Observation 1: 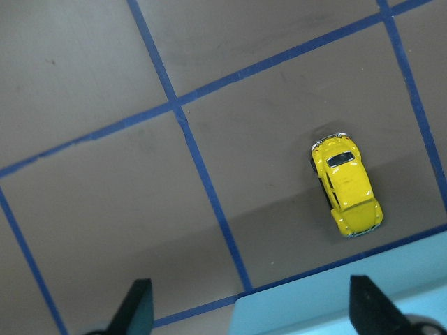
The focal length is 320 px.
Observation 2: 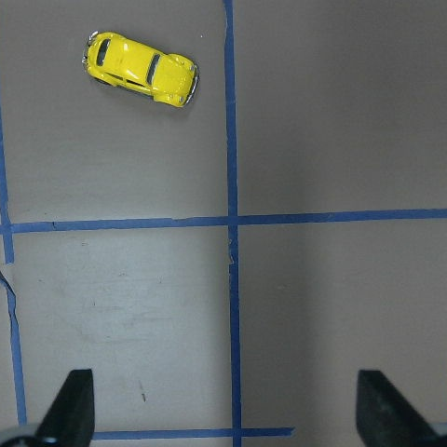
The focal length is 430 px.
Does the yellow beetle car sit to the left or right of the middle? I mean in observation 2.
left

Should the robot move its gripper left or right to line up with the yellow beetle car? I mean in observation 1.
right

